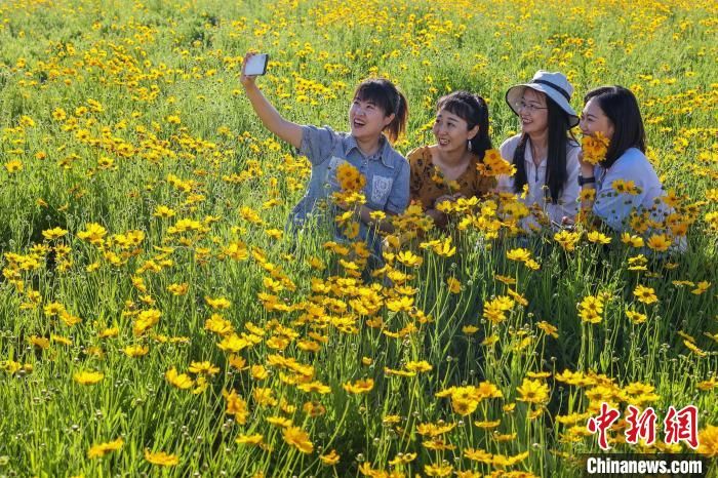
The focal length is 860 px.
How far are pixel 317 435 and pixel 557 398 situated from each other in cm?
90

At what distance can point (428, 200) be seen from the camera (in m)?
4.33

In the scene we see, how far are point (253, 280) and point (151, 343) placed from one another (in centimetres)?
60

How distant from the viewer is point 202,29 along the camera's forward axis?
977cm

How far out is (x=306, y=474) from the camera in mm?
2195

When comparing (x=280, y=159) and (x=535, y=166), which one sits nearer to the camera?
(x=535, y=166)

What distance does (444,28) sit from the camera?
9.05 m

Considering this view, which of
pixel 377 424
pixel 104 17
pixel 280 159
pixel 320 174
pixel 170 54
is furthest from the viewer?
pixel 104 17

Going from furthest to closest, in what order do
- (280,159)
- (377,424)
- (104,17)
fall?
(104,17), (280,159), (377,424)

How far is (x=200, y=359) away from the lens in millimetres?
2701

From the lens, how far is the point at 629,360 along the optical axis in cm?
256

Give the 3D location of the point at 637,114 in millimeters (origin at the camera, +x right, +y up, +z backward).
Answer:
(1291, 578, -4008)

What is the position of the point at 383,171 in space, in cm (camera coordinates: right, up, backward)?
(12, 32, -413)

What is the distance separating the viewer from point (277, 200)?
371 cm

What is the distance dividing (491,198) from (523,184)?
0.47 meters

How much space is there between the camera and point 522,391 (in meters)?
2.09

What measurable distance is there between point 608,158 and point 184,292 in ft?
7.35

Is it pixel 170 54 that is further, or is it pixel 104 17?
pixel 104 17

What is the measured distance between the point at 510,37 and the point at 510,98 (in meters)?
4.73

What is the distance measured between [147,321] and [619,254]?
6.59 feet

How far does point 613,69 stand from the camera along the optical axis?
729cm

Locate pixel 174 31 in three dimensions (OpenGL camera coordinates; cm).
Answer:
(-200, 226, -941)

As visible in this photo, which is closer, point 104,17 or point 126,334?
point 126,334
